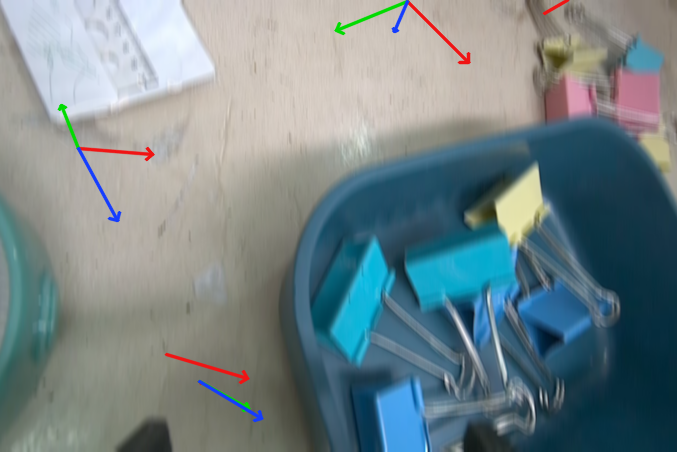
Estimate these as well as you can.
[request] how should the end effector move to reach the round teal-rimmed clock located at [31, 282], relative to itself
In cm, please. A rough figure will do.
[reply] 10 centimeters left, 2 centimeters up and 4 centimeters forward, relative to the hand.
